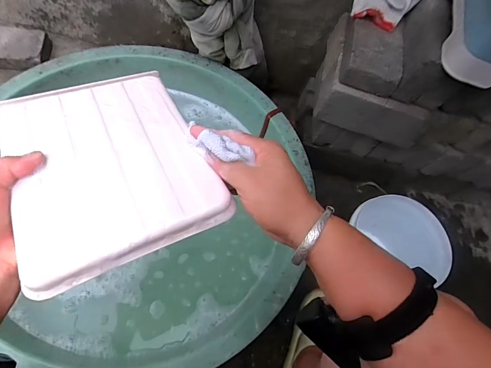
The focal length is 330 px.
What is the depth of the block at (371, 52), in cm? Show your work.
Endpoints: (369, 19), (369, 92)
Physical span ≈ 14.8 cm
Span in the image = 92 - 19 = 73 px
Depth = focal length * physical span / span in the image = 330 * 14.8 / 73 = 66.9 cm
